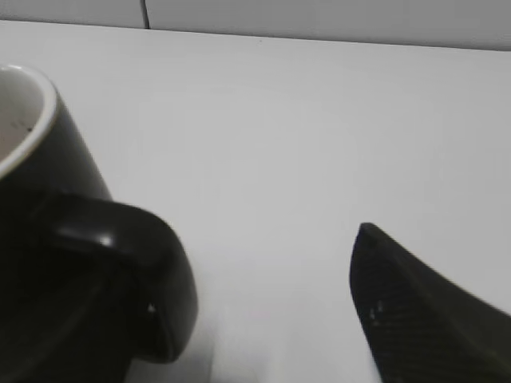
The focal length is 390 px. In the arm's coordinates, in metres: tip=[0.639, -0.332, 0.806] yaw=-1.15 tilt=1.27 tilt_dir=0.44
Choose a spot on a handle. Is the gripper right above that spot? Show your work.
Handle: pixel (165, 259)
Where the gripper would land: (258, 318)
Error right in the picture ≈ -0.019 m
Error up in the picture ≈ -0.019 m (as if seen from straight overhead; perspective puts the point's pixel above the landing spot)
Picture right, in the arm's axes = (cos(yaw), sin(yaw)) = (cos(-1.15), sin(-1.15)) = (0.408, -0.913)
Picture up, in the arm's axes = (-sin(yaw), cos(yaw)) = (0.913, 0.408)
Move = error right · picture right + error up · picture up = -0.019 · (0.408, -0.913) + (-0.019) · (0.913, 0.408) = (-0.025, 0.010) m
Goal = tip + move = (0.639, -0.332) + (-0.025, 0.010) = (0.614, -0.322) m
Length of the move = √((-0.025)² + 0.010²) = 0.027 m
Lined up (within 0.02 m)? 0.027 ≥ 0.02, so no
